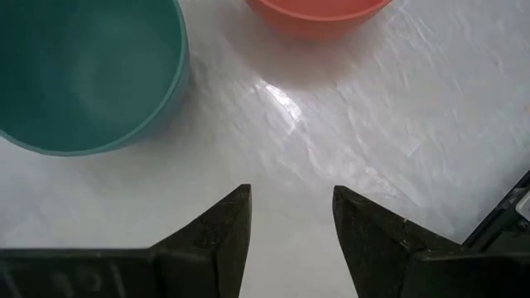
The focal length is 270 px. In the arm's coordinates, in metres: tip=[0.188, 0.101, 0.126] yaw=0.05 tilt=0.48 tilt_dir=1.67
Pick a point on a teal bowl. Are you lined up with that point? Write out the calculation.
Teal bowl: pixel (83, 66)
Where the gripper would land: (283, 189)
Error right in the image ≈ -0.189 m
Error up in the image ≈ 0.113 m
Image right, in the arm's axes = (cos(yaw), sin(yaw)) = (cos(0.05), sin(0.05)) = (0.999, 0.050)
Image up, in the arm's axes = (-sin(yaw), cos(yaw)) = (-0.050, 0.999)
Move = error right · image right + error up · image up = -0.189 · (0.999, 0.050) + 0.113 · (-0.050, 0.999) = (-0.194, 0.103) m
New position = tip + move = (0.188, 0.101) + (-0.194, 0.103) = (-0.006, 0.204) m
Distance to move = √((-0.194)² + 0.103²) = 0.220 m
Lined up (within 0.02 m)? 0.220 ≥ 0.02, so no
